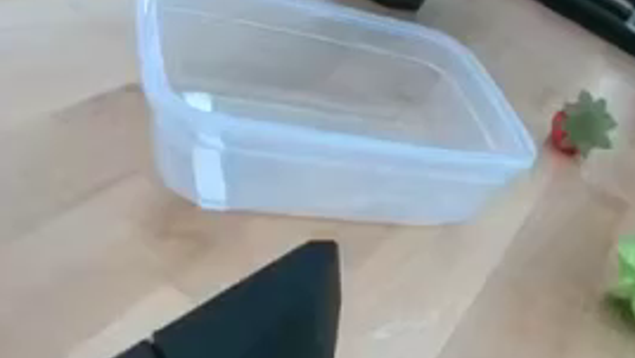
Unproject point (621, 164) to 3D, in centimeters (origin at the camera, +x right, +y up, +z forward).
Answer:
(20.2, 0.9, 48.3)

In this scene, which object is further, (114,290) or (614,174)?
(614,174)

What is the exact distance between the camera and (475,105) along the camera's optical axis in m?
0.384

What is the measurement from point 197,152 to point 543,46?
396mm

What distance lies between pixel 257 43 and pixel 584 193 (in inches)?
8.10

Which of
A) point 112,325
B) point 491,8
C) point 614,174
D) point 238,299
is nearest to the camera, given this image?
point 238,299

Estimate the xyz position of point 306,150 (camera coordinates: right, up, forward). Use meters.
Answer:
(-0.003, 0.011, 0.305)

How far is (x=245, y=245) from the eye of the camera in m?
0.316

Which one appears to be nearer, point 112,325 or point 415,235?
point 112,325

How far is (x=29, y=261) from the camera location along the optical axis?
0.918 feet

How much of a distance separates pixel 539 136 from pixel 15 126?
29.8 cm

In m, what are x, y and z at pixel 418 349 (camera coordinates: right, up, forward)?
(0.040, -0.066, 0.297)

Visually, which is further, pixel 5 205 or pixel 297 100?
pixel 297 100

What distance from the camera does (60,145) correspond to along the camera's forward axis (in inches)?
13.01

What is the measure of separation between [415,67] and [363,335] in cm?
17.4

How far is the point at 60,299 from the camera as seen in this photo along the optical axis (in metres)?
0.270

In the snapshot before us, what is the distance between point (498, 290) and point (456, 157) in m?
0.067

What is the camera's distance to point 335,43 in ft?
1.324

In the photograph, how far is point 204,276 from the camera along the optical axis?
0.973ft

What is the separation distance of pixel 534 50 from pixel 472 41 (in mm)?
61

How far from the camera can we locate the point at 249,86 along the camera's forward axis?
1.344ft

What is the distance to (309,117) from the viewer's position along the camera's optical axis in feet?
1.325

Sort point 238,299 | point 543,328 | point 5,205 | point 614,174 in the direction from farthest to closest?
1. point 614,174
2. point 543,328
3. point 5,205
4. point 238,299
